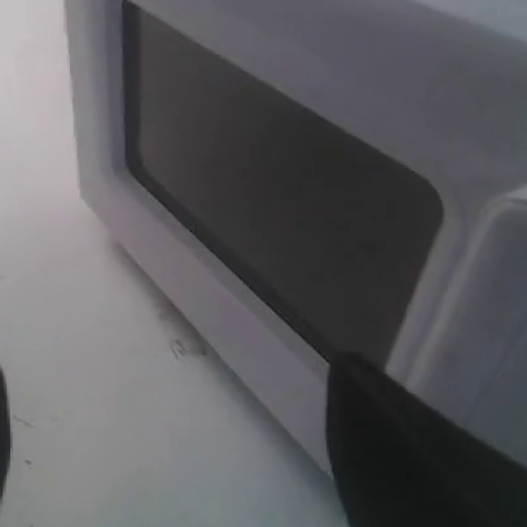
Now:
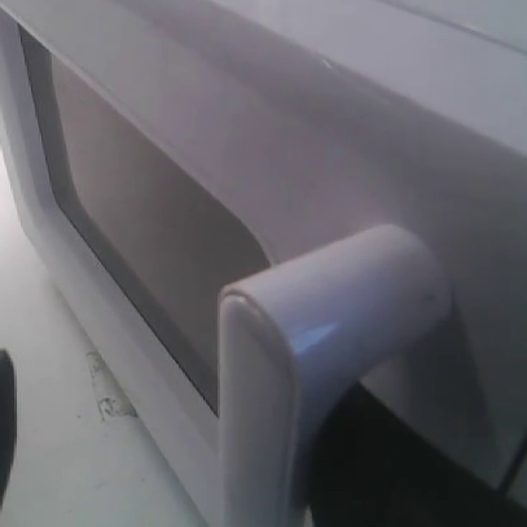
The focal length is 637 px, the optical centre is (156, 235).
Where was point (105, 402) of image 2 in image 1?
[176, 342]
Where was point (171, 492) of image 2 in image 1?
[247, 415]
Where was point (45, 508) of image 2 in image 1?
[142, 425]
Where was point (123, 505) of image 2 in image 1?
[209, 424]
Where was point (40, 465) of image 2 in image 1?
[131, 391]
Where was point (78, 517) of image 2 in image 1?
[172, 432]
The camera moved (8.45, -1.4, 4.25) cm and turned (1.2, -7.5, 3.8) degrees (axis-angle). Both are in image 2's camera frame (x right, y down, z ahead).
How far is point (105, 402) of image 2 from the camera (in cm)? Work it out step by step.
Same point in image 1: (176, 342)
Lens distortion: small
Without the rotation = (176, 342) rotated by (-1.2, 7.5, -3.8) degrees = (268, 353)
Shift in x = 268 - 105 = 163 px
Pixels from centre = 268 - 156 = 112 px
Depth = (focal length × move right - pixels from centre × move ahead) / shift = (637 × 8.45 - 112 × 4.25) / 163 = (5382.65 - 476) / 163 = 4906.65 / 163 = 30.1 cm
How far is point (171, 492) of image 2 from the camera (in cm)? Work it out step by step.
Same point in image 1: (247, 415)
Lens distortion: small
Without the rotation = (247, 415) rotated by (-1.2, 7.5, -3.8) degrees = (348, 426)
Shift in x = 348 - 171 = 177 px
Pixels from centre = 348 - 156 = 192 px
Depth = (focal length × move right - pixels from centre × move ahead) / shift = (637 × 8.45 - 192 × 4.25) / 177 = (5382.65 - 816) / 177 = 4566.65 / 177 = 25.8 cm
